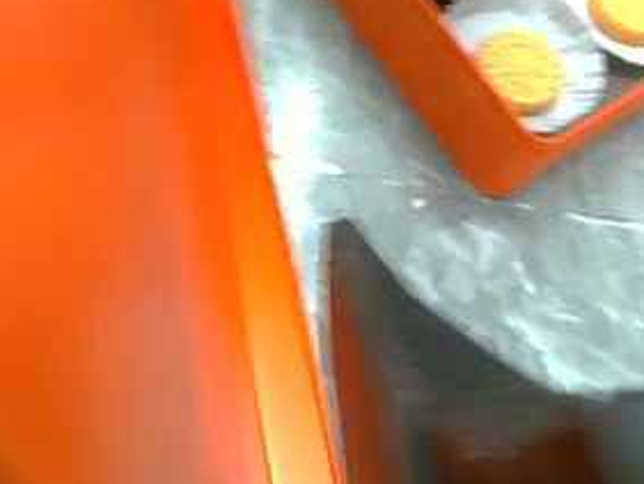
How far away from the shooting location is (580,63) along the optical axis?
0.477 m

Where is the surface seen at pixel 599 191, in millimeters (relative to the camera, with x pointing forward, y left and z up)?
(470, -142, 27)

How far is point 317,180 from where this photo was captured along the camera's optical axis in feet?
1.427

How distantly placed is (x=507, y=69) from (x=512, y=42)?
0.018 meters

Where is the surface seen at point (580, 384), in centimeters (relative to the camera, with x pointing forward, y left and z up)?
(43.3, -11.9, -6.4)

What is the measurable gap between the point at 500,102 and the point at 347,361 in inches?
12.96

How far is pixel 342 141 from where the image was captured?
17.51 inches

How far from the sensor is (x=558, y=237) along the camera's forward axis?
0.455 m

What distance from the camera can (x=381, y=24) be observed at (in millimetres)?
445

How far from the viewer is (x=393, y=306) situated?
0.106 metres

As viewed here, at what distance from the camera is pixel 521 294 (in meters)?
0.441

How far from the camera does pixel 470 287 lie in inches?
17.15

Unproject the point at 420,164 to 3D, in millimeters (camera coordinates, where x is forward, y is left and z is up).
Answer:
(451, -49, 40)

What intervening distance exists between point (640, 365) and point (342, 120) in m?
0.183

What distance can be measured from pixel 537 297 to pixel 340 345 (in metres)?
0.357

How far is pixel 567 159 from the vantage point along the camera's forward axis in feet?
1.550
